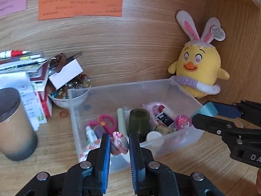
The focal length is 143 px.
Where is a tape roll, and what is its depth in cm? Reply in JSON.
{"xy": [208, 109], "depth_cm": 15.5}
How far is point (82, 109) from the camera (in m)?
0.315
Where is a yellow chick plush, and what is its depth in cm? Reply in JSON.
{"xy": [197, 70], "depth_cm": 35.5}
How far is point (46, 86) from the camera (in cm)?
29.7
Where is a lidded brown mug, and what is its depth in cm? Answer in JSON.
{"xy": [9, 123], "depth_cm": 16.2}
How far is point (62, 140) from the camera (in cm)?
26.5
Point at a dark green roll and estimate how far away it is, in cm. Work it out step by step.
Location: (139, 121)
Edge pixels: (128, 123), (149, 126)
Apparent size = √((149 - 128)² + (126 - 123)²) = 21 px
Real size ≈ 4.1 cm
Distance from the camera = focal length · real size / apparent size = 143 · 4.1 / 21 = 27.9 cm
